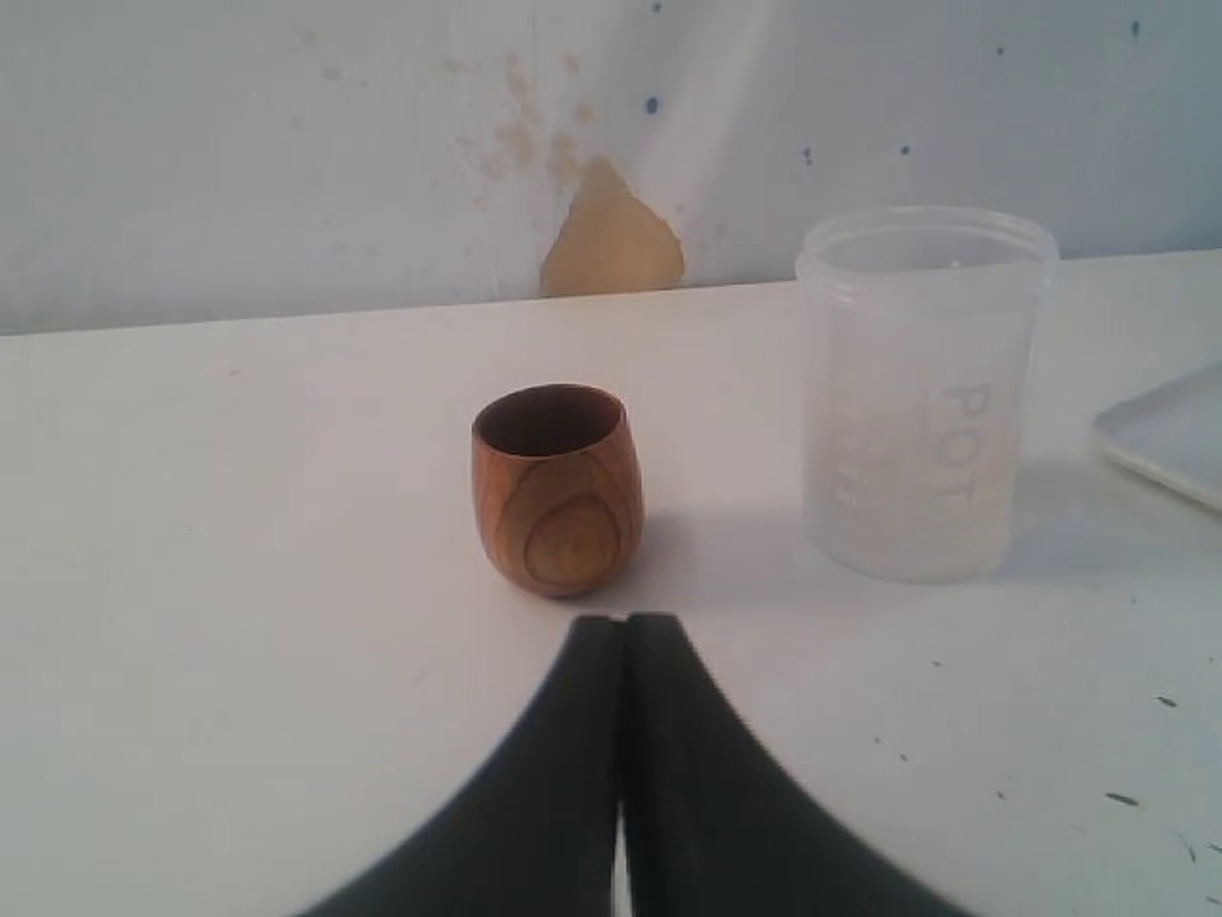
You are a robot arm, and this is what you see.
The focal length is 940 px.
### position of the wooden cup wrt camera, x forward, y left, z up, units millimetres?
(372, 20, -28)

